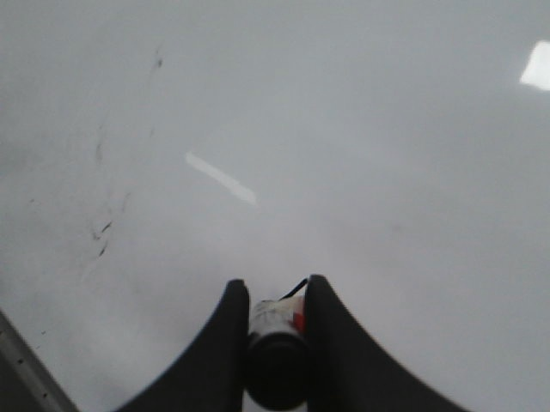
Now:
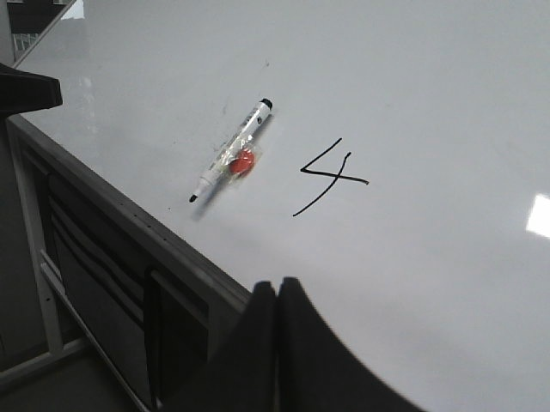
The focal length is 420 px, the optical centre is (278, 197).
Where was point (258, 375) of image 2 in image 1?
on the gripper
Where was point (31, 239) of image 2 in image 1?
out of view
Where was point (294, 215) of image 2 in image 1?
out of view
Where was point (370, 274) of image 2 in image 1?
out of view
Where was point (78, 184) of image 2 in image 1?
out of view
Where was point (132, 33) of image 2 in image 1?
out of view
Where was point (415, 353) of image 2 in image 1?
out of view
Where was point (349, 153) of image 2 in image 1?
hidden
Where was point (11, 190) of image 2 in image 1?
out of view
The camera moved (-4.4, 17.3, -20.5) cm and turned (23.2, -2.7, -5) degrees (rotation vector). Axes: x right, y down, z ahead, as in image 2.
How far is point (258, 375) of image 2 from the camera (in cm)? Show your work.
Same point in image 1: it moves with the camera, so can't triangulate
Depth by eye ≈ 7.0 cm
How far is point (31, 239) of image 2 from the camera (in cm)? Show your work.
Same point in image 1: out of view, so can't triangulate
Depth by eye ≈ 103.4 cm
